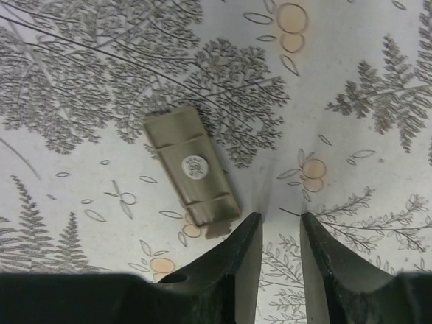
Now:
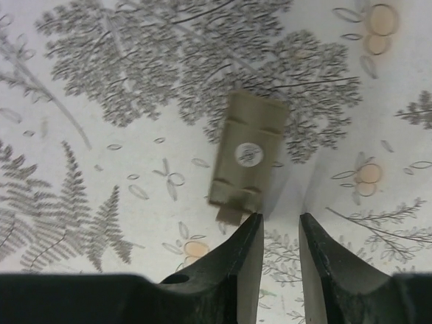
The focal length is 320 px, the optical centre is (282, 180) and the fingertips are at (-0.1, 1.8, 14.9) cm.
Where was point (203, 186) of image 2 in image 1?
[155, 202]
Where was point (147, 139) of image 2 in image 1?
[93, 163]
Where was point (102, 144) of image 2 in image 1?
[50, 173]
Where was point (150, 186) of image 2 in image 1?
[105, 208]
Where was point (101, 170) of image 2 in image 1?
[54, 199]
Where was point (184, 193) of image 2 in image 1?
[139, 211]
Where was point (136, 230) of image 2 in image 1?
[100, 254]
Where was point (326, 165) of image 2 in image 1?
[269, 166]
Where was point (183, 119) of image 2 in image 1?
[123, 139]
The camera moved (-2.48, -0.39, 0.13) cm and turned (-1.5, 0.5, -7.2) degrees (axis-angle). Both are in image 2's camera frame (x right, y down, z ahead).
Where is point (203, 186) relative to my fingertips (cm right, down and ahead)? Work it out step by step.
In image 1: (155, 202)
Lens distortion: small
Without the rotation = (155, 202) rotated by (1.5, -0.5, 7.2) degrees = (151, 177)
Disparity in x = 151 - 203 = -52 px
Pixels from centre = 151 - 282 = -131 px
Depth = (focal length * move right - pixels from centre * move ahead) / disparity = (320 * (-2.48) - (-131) * 0.13) / (-52) = (-793.6 - (-17.03)) / (-52) = -776.57 / (-52) = 14.9 cm
Right of the camera = (x - centre x) * depth / focal length = (203 - 282) * 14.9 / 320 = -3.7 cm
Down from the camera = (y - centre y) * depth / focal length = (186 - 180) * 14.9 / 320 = 0.3 cm
From the fingertips = (right, down, depth) - fingertips = (-3.7, 0.3, 14.9) - (-0.1, 1.8, 14.9) = (-3.6, -1.5, 0.0) cm
Would closing now pinch that exact spot? maybe
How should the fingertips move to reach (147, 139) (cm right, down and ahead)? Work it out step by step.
In image 1: (93, 163)
Lens distortion: small
Without the rotation = (93, 163) rotated by (1.5, -0.5, 7.2) degrees = (93, 131)
Disparity in x = 93 - 147 = -54 px
Pixels from centre = 93 - 282 = -189 px
Depth = (focal length * move right - pixels from centre * move ahead) / disparity = (320 * (-2.48) - (-189) * 0.13) / (-54) = (-793.6 - (-24.57)) / (-54) = -769.03 / (-54) = 14.2 cm
Right of the camera = (x - centre x) * depth / focal length = (147 - 282) * 14.2 / 320 = -6.0 cm
Down from the camera = (y - centre y) * depth / focal length = (139 - 180) * 14.2 / 320 = -1.8 cm
From the fingertips = (right, down, depth) - fingertips = (-6.0, -1.8, 14.2) - (-0.1, 1.8, 14.9) = (-5.9, -3.6, -0.7) cm
Would closing now pinch that exact spot? no
